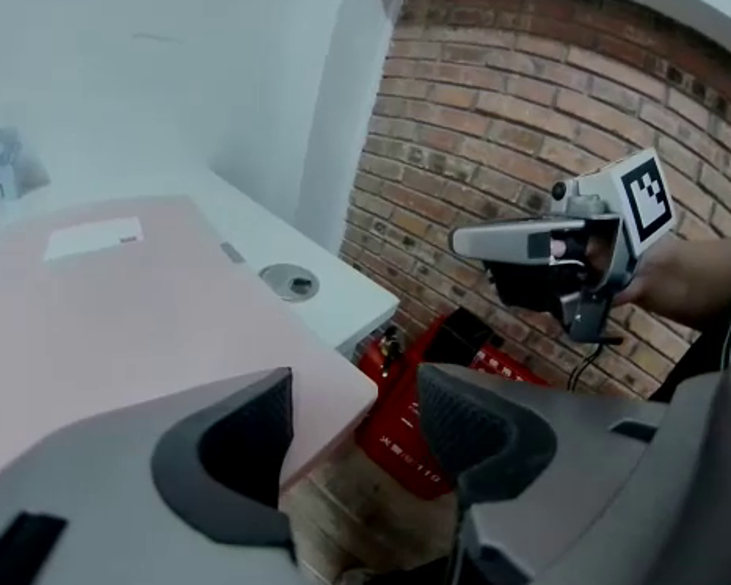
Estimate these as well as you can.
[request] pixel (x=435, y=178) vs pixel (x=298, y=248), which is further away
Reply in plain English.
[reply] Pixel (x=435, y=178) is the farther one.
[request] So how far away from us is the red crate at pixel (x=397, y=433) in this picture in inches? Reply in plain English.
[reply] 25.5 inches or so.
[request] Give me the direct distance from pixel (x=421, y=455) to the red crate at pixel (x=397, y=433). I need it in inches. Reply in plain English.
[reply] About 3.6 inches.
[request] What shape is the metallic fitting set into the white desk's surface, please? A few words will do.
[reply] Round, like a disc
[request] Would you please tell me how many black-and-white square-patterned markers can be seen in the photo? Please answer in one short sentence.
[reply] There is one black-and-white square-patterned marker.
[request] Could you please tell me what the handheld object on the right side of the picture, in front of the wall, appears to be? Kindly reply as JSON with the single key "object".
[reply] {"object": "hand-held gripper"}
